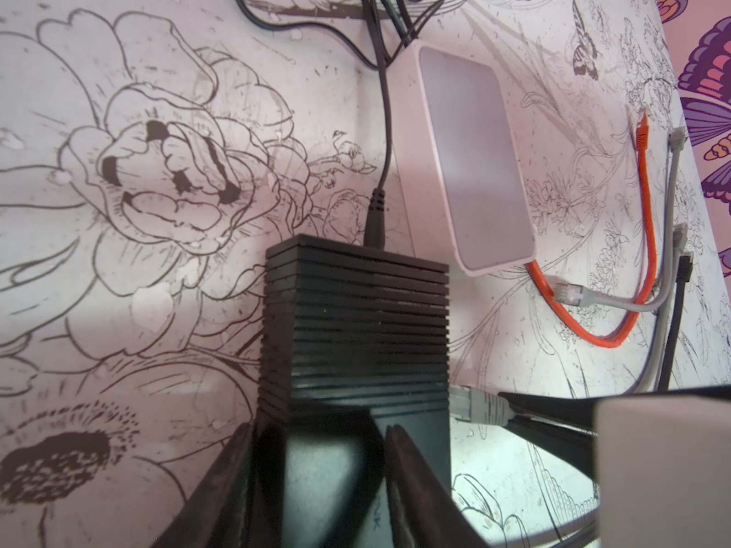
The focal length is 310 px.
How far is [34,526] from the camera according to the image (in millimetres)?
64

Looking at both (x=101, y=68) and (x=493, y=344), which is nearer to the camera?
(x=101, y=68)

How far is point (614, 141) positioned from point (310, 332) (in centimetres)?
39.9

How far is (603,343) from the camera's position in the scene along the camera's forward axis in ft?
0.848

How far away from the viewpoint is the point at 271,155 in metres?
0.115

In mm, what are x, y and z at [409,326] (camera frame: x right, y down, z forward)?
(14, 17, 108)

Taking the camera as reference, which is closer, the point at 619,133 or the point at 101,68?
the point at 101,68

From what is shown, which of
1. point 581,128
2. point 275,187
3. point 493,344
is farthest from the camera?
point 581,128

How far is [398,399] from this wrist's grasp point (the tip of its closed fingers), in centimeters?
2.9

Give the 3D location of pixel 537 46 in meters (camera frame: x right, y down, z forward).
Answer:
(0.139, -0.175, 0.275)

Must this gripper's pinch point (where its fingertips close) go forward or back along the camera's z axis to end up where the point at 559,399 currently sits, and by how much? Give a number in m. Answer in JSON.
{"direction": "forward", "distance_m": 0.042}

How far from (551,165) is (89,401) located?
304 millimetres

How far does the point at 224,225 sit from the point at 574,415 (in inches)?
5.69

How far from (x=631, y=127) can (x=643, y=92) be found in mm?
93

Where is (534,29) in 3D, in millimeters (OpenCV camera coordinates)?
(136, -190, 276)

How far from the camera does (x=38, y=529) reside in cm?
6.5

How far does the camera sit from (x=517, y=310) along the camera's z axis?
0.204 meters

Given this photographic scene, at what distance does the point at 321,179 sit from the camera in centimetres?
12.8

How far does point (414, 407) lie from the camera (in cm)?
10.5

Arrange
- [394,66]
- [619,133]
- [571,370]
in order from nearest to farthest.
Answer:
[394,66] → [571,370] → [619,133]

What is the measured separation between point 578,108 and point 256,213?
327 millimetres

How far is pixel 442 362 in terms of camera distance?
0.116m

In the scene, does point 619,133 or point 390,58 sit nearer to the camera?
point 390,58

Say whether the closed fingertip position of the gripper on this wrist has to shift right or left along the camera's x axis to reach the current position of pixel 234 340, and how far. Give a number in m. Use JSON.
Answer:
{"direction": "left", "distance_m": 0.029}

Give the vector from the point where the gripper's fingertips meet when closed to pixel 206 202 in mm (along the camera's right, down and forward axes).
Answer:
(-39, -72, 4)

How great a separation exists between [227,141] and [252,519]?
11.3cm

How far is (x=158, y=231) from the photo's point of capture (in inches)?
3.45
